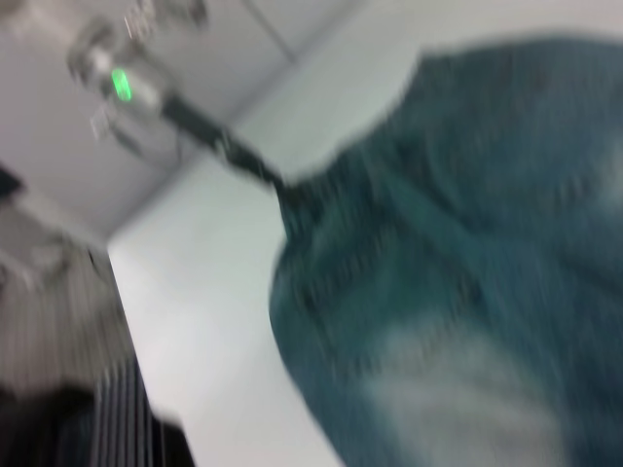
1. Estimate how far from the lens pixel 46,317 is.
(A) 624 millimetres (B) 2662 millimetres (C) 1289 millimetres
(B)
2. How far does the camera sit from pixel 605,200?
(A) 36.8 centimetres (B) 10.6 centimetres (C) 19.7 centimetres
(A)
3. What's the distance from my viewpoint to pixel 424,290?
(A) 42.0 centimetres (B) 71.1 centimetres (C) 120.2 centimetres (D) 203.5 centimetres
(A)
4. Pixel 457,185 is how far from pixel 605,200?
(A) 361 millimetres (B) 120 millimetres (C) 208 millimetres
(B)
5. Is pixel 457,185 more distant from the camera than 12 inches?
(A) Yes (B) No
(A)
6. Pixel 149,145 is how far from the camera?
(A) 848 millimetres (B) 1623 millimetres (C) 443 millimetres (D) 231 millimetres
(A)
